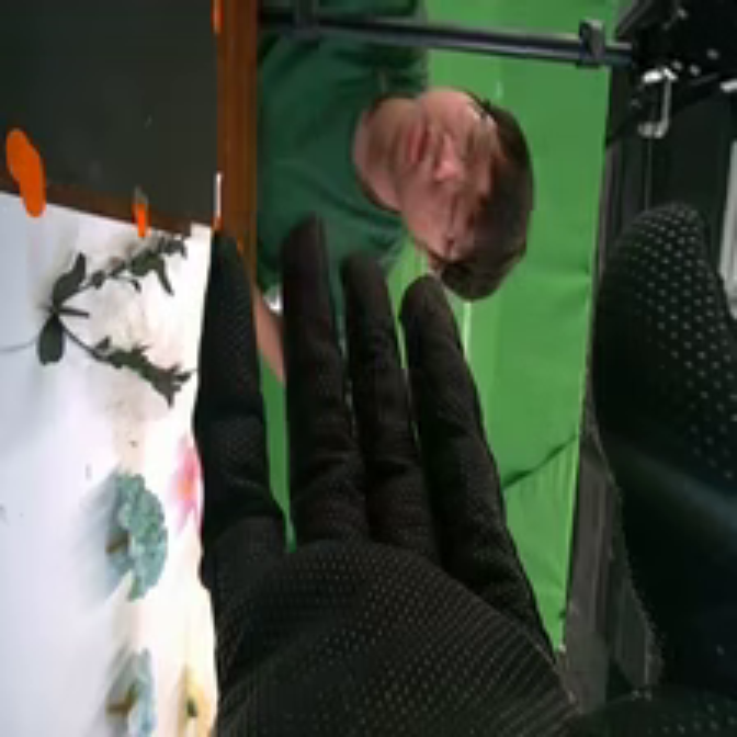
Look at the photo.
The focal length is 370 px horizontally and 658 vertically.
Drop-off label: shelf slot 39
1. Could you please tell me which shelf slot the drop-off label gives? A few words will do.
Shelf slot 39
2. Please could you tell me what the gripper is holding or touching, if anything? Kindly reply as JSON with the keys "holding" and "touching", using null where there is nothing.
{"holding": null, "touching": null}
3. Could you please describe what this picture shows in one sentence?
In this sideways view, a black, textured hand-like gripper reaches out near a white surface with a leafy sprig and flower-like items, while a person in a green top is in front of a green backdrop.
4. State how much farther from the camera pixel (534, 587) is than pixel (67, 195). Answer in a sentence.
Behind pixel (67, 195), at a greater camera distance, sits pixel (534, 587), by 1230 mm.
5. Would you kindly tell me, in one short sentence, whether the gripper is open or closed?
The gripper is open, with its fingers extended.
